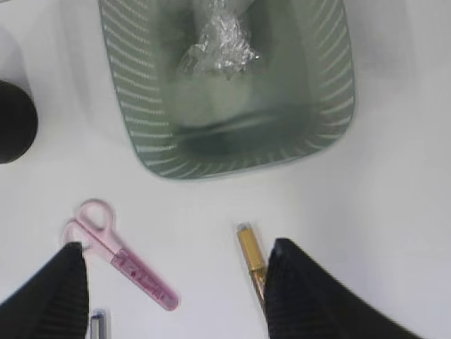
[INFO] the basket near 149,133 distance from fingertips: 0.22 m
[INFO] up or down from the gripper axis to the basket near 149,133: down
